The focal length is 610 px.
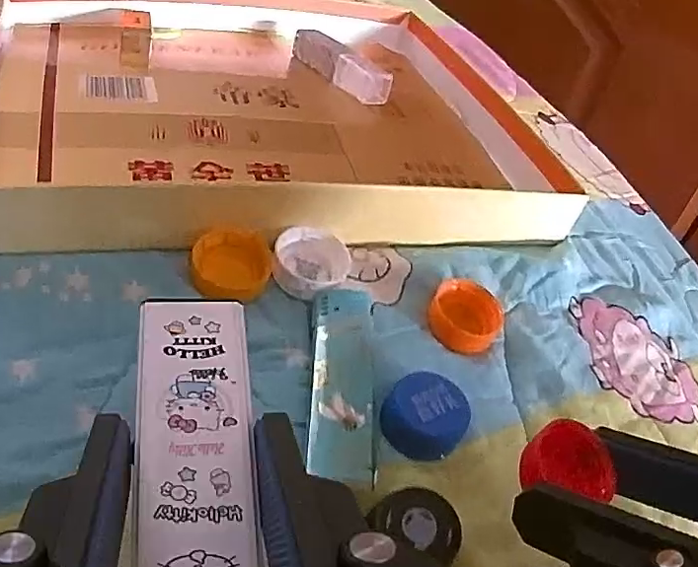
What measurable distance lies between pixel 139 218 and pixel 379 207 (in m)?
0.098

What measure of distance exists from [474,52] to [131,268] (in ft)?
1.364

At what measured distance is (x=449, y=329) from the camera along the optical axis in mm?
235

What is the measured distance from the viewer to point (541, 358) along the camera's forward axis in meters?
0.250

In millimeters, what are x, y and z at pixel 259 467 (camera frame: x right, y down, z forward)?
(-16, 36, 113)

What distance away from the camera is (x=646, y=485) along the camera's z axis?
0.163 meters

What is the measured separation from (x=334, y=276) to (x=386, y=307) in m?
0.026

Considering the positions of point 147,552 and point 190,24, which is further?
point 190,24

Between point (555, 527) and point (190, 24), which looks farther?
point (190, 24)

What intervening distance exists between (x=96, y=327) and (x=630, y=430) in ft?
0.728

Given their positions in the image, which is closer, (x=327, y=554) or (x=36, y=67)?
(x=327, y=554)

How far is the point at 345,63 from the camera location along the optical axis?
35.0 centimetres

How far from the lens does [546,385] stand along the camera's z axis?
241 millimetres

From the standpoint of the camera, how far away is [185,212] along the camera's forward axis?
220 mm

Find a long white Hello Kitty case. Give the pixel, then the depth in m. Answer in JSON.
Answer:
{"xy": [194, 462], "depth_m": 0.116}

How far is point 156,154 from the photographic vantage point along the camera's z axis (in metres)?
0.265

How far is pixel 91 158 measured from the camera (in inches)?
9.82

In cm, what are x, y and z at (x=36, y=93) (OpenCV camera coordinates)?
(-15.4, -9.8, 26.6)
